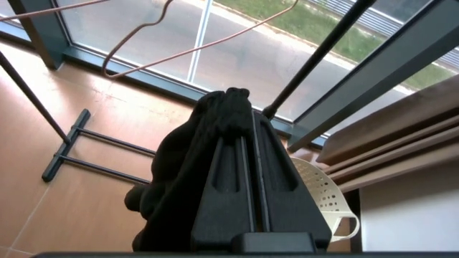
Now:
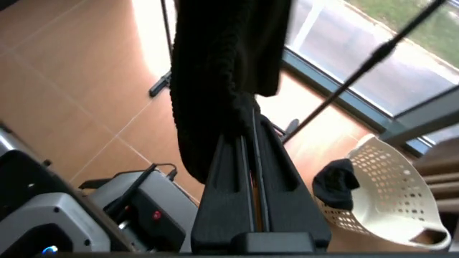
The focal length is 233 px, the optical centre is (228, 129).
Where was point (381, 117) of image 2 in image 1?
[283, 124]
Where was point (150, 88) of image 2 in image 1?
[42, 173]
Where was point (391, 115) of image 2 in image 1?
[292, 121]
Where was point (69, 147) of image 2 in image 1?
out of view
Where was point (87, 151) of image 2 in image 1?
out of view
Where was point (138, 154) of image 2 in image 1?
hidden
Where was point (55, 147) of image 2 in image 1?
out of view
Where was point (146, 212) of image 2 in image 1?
out of view
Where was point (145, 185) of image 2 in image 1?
out of view
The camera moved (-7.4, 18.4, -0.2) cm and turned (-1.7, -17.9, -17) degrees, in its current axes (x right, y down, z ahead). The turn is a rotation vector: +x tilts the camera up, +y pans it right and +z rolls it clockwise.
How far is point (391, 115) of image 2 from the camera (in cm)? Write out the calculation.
Same point in image 1: (292, 121)
Lens distortion: small
With the camera's turn undone = (292, 121) rotated by (1.7, 17.9, 17) degrees = (380, 146)
Shift in y = 146 - 115 = 31 px
Pixels from centre = 146 - 129 = 17 px
Depth = (focal length * move down - pixels from centre * move ahead) / shift = (233 * 18.4 - 17 * (-0.2)) / 31 = (4287.2 - (-3.4)) / 31 = 4290.6 / 31 = 138.4 cm
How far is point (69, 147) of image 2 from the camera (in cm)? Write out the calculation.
Same point in image 1: out of view, so can't triangulate
Estimated depth: about 112.1 cm
